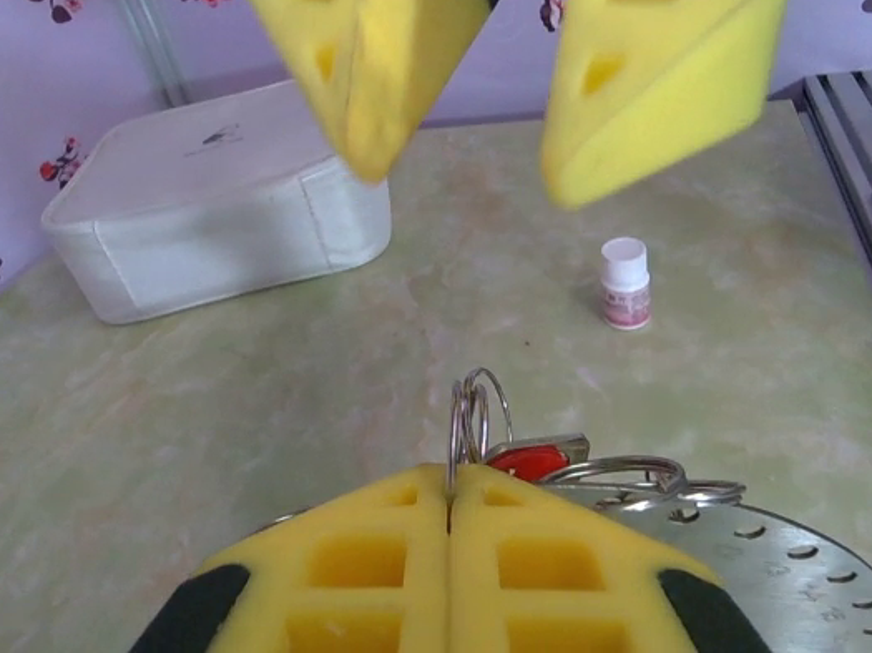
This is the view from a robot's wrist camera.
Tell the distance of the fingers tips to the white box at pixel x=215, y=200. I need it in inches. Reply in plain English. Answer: It's 16.3 inches.
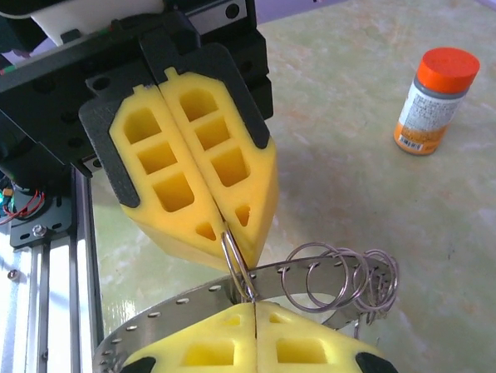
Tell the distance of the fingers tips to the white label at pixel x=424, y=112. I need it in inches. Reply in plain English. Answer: It's 12.8 inches.
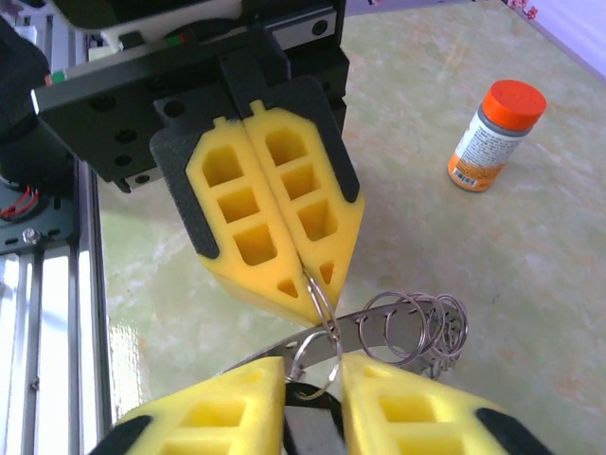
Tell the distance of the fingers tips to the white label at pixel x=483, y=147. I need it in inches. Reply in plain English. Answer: It's 13.3 inches.
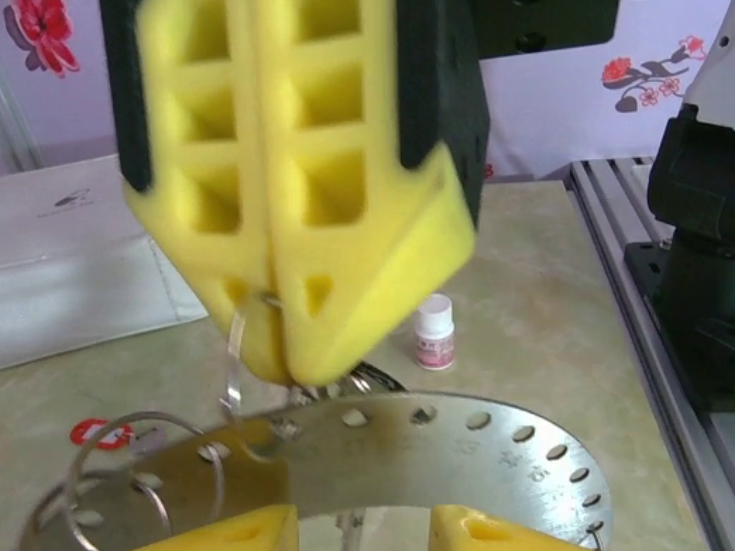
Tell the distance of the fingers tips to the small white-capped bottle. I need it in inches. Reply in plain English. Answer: It's 12.0 inches.
